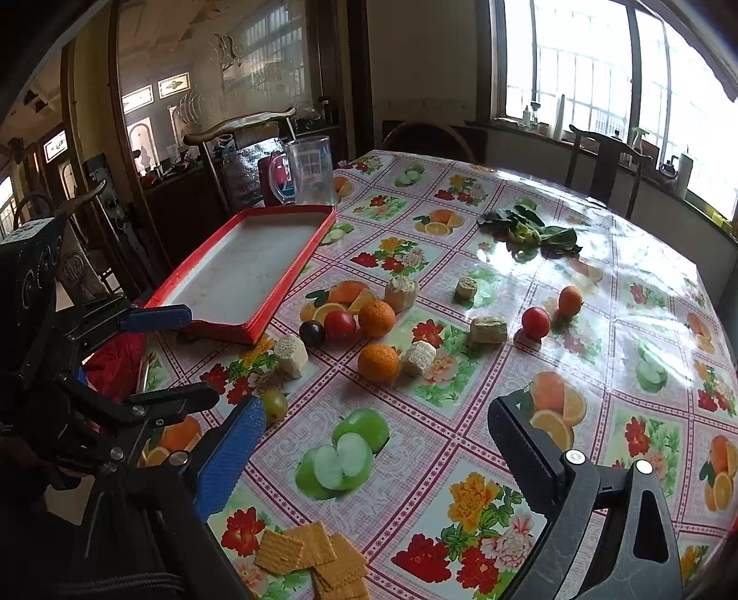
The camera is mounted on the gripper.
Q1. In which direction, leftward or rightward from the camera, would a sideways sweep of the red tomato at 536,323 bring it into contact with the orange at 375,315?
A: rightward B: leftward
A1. B

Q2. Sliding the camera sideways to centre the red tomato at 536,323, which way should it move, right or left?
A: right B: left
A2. A

